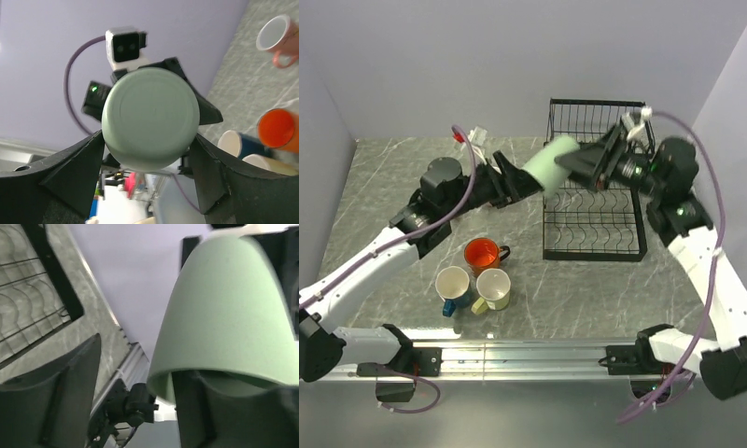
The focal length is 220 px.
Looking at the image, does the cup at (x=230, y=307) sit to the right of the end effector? Yes
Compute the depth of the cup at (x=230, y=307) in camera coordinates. 0.114m
